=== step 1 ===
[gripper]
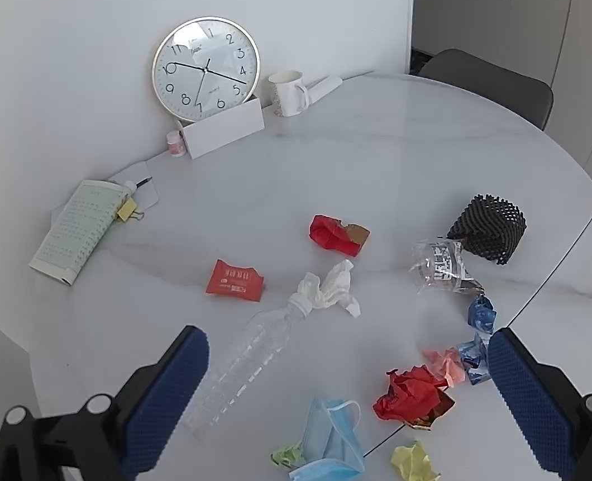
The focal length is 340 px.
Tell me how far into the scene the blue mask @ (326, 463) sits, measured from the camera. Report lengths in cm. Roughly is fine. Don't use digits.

twenty-nine centimetres

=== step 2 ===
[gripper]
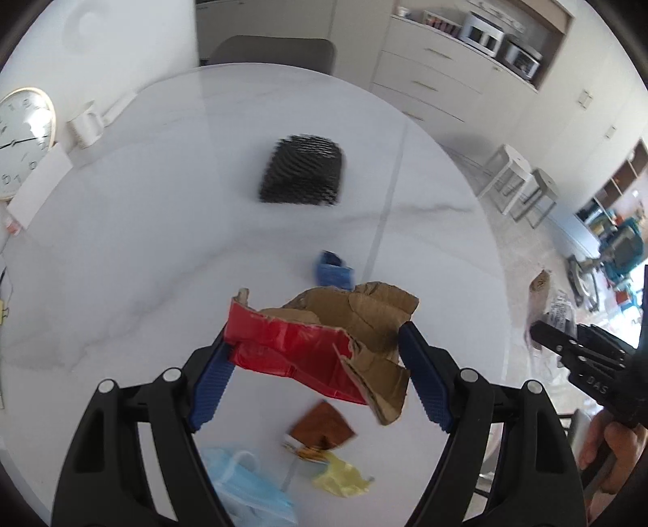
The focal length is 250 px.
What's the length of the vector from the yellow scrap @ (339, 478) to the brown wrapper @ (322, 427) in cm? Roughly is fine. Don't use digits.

six centimetres

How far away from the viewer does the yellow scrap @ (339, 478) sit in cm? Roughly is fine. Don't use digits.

eighteen centimetres

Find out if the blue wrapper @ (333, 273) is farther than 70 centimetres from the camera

no

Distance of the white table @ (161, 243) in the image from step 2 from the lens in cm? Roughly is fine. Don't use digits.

twenty-eight centimetres

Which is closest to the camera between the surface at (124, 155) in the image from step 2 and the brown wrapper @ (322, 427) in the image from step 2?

the brown wrapper @ (322, 427) in the image from step 2

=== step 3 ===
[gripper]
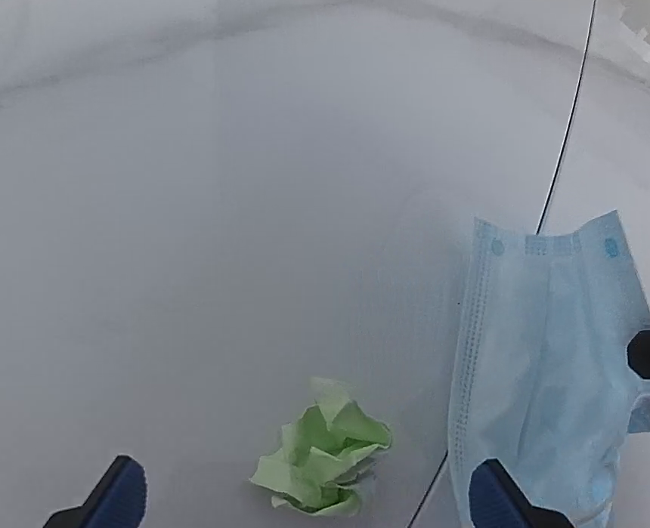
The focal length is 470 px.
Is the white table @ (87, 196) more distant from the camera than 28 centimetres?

no

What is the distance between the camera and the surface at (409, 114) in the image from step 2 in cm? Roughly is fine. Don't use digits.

one hundred sixty-five centimetres

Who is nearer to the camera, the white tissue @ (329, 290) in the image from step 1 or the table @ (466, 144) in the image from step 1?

the white tissue

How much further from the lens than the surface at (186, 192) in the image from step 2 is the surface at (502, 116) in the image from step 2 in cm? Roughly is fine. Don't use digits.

ninety-five centimetres

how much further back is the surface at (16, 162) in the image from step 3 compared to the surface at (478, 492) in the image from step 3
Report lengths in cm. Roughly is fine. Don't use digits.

nine centimetres

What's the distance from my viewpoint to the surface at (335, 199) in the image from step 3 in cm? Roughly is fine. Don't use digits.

twenty centimetres

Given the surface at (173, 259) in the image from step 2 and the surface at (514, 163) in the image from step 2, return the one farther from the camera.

the surface at (514, 163) in the image from step 2

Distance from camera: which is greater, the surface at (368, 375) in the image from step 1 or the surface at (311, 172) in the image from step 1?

the surface at (311, 172) in the image from step 1

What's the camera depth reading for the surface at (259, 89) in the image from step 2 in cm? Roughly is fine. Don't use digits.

fifty centimetres

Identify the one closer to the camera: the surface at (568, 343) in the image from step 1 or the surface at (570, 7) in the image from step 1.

the surface at (568, 343) in the image from step 1

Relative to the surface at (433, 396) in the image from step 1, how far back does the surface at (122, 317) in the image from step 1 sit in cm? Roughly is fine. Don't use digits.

seventeen centimetres

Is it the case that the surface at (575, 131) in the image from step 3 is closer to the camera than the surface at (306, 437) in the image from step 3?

no

